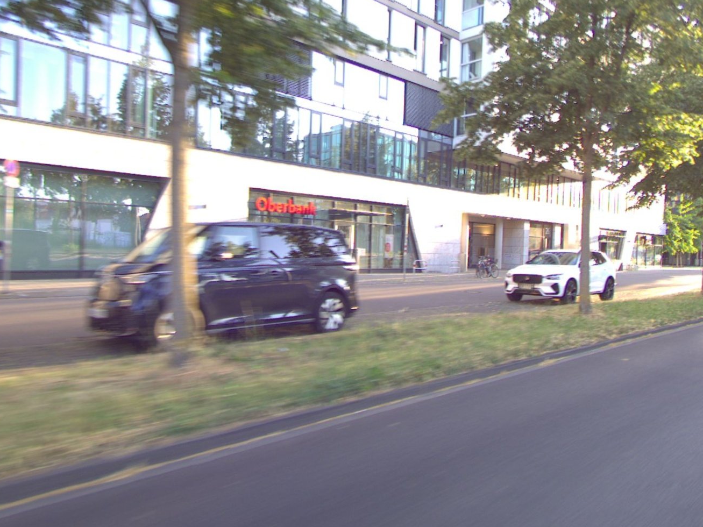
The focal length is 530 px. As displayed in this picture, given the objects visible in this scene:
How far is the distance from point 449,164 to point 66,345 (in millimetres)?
26512

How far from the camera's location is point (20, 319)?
30.5ft

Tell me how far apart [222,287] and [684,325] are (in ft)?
32.6

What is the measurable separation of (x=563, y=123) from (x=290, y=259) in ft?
31.7

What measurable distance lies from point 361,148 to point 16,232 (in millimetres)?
18246

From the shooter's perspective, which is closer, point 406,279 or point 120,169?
point 120,169

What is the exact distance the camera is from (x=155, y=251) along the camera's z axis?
8777 millimetres

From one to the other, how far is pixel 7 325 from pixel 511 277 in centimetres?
1346

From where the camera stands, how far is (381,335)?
26.2ft

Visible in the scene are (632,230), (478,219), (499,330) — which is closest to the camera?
(499,330)

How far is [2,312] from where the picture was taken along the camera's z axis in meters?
9.90

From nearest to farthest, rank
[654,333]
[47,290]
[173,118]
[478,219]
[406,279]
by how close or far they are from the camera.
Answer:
[173,118], [654,333], [47,290], [406,279], [478,219]

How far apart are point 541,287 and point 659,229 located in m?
46.9

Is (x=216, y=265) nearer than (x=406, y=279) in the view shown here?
Yes

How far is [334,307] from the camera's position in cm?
957

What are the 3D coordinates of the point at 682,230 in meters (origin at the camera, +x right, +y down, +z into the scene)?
(34.35, -3.29, 59.04)

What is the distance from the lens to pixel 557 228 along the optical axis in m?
41.3

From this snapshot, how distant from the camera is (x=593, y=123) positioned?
1222 centimetres

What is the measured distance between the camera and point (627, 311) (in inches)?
512

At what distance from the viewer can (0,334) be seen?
8.04 meters

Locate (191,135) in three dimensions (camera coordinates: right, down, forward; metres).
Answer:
(-1.67, -1.28, 5.40)

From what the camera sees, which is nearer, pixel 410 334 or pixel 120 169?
pixel 410 334

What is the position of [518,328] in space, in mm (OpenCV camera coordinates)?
(2810, 1057, 9403)
